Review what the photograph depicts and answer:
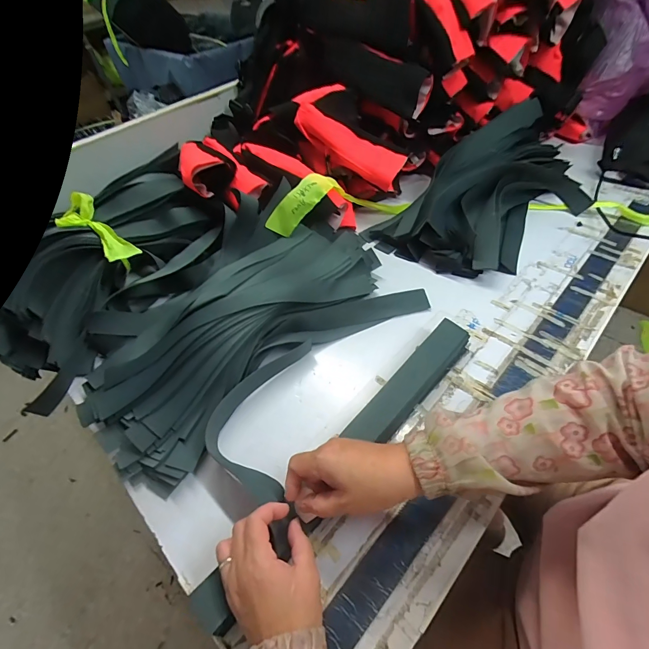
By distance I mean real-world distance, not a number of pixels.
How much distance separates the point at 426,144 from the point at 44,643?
1.583 m

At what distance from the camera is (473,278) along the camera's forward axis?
604 mm

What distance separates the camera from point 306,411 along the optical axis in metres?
0.477

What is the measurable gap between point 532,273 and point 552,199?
24.0 cm

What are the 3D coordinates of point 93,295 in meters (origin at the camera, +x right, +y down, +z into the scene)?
(-0.384, -0.048, 0.574)

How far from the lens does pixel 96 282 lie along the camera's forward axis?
0.578m

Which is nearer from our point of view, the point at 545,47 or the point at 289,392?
the point at 289,392

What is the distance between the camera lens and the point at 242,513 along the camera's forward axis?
1.300ft

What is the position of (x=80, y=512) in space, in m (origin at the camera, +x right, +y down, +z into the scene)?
(-0.775, 0.597, 1.095)

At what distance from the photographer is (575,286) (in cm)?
56.9

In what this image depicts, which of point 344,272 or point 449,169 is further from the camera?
point 449,169

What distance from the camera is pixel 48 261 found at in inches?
21.49

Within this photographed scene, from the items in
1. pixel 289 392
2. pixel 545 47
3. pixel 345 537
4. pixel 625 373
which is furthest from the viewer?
pixel 545 47

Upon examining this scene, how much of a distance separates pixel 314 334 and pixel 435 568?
0.328 m

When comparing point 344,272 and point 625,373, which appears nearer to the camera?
point 625,373

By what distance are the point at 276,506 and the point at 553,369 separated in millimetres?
409

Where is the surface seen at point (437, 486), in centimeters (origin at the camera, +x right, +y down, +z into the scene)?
(9.7, 13.9, 29.5)

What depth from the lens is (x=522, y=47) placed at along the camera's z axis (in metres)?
0.646

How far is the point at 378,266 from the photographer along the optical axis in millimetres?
614

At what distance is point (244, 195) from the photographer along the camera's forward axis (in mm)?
609

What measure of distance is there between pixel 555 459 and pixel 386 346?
0.273 metres

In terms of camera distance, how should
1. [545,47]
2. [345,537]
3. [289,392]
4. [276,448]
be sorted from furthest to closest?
[545,47], [289,392], [276,448], [345,537]

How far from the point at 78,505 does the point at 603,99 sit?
5.997ft
